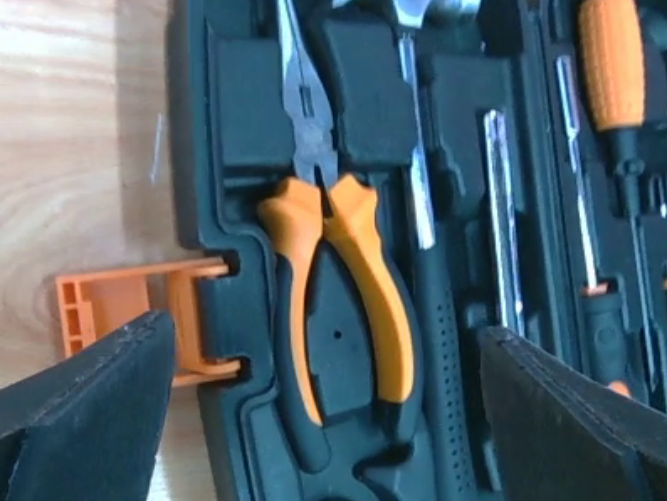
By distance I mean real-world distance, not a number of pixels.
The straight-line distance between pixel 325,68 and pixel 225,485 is 14 centimeters.
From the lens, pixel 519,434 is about 12 centimeters away.
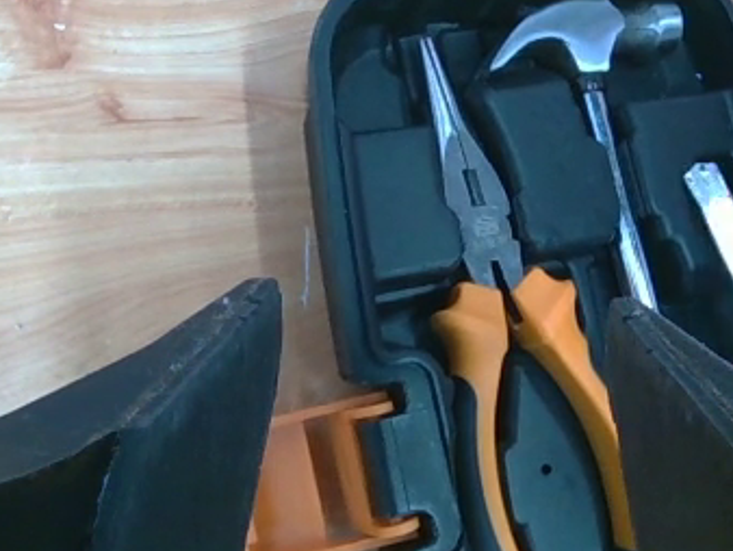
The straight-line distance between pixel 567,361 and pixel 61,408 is 16 centimeters.
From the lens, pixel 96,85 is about 23 centimeters away.
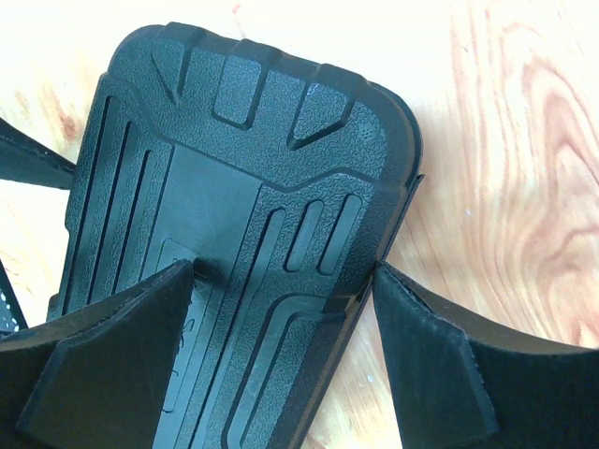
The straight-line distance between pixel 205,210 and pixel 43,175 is 10 centimeters.
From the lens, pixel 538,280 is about 17 centimeters away.
